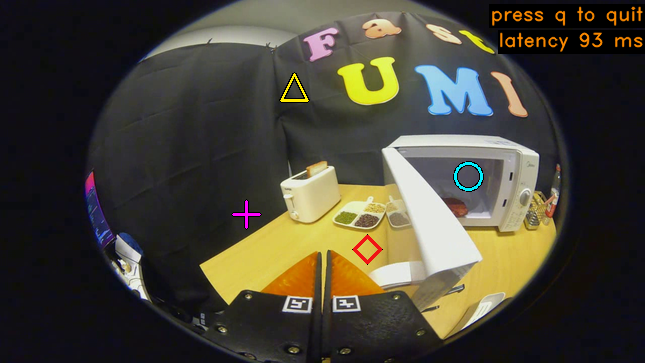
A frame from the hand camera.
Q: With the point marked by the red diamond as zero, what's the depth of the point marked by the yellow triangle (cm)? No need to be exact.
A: 45
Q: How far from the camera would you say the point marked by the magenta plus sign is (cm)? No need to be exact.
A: 79
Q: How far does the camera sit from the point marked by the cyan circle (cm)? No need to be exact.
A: 40
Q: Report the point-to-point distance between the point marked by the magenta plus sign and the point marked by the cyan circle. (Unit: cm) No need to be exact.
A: 100
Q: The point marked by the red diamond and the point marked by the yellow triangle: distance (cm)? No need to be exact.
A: 102
